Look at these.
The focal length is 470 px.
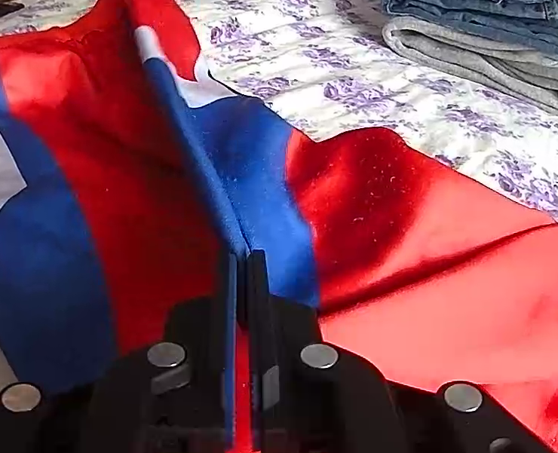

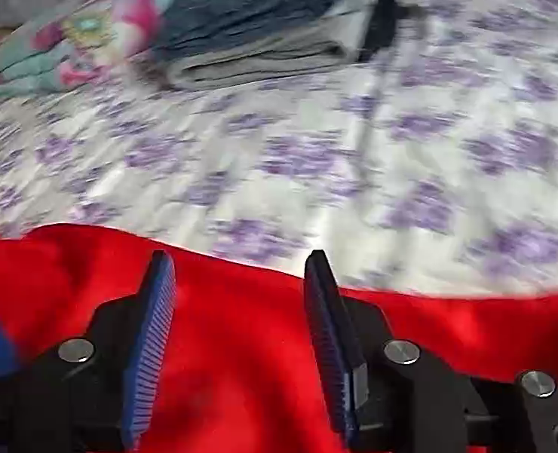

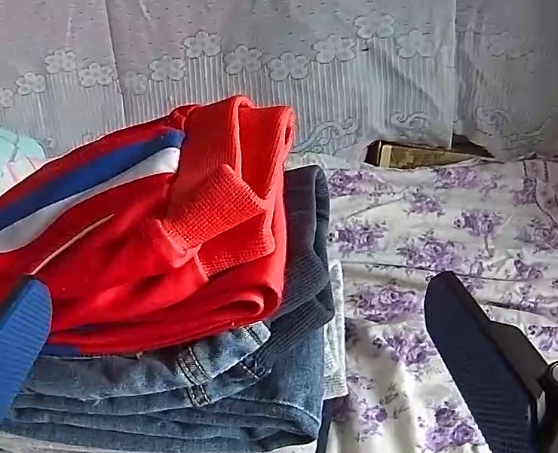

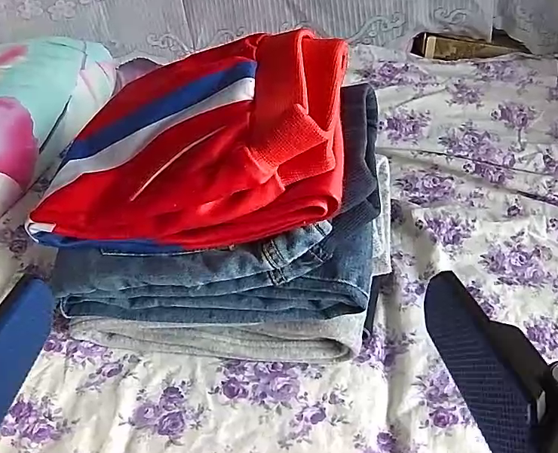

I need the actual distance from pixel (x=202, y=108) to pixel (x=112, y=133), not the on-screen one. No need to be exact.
9 cm
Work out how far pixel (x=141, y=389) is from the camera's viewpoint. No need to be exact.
33 cm
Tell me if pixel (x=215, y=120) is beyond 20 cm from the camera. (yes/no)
yes
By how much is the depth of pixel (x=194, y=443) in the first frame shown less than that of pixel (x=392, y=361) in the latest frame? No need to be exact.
29 cm
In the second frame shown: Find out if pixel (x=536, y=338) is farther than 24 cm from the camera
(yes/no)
no
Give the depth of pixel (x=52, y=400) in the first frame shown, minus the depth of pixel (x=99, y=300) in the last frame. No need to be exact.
-26 cm
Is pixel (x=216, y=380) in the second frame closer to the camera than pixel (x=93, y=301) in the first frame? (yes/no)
no
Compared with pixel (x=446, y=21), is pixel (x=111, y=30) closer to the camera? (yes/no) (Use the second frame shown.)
no
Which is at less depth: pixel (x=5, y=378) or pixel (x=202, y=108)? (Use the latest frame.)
pixel (x=5, y=378)
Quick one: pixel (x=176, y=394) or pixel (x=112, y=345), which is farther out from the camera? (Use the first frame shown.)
pixel (x=112, y=345)
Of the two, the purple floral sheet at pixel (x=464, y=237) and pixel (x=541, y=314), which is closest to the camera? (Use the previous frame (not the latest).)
pixel (x=541, y=314)
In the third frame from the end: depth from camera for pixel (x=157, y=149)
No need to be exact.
43 cm
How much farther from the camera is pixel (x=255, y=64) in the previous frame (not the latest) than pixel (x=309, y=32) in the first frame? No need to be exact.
9 cm
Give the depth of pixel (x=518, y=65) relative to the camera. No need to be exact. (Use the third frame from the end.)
37 cm
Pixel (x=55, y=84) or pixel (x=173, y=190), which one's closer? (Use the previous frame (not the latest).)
pixel (x=173, y=190)
